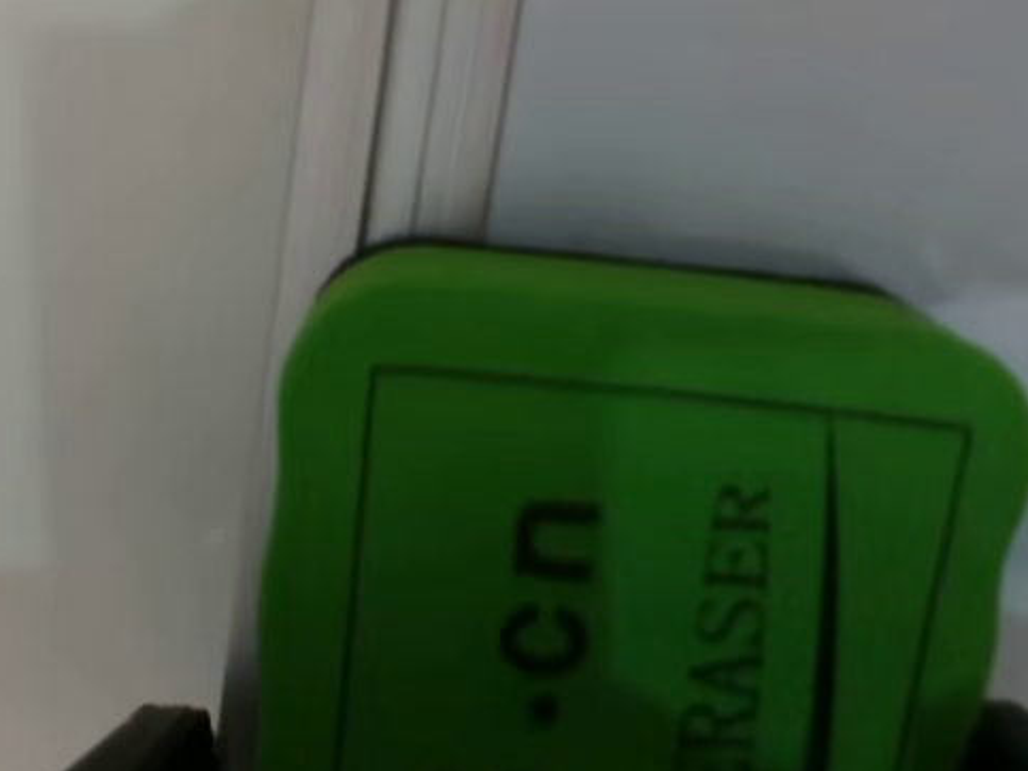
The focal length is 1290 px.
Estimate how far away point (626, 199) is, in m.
0.122
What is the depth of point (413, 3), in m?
0.117
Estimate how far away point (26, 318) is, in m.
0.125
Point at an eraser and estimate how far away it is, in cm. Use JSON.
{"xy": [641, 595], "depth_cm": 10.1}
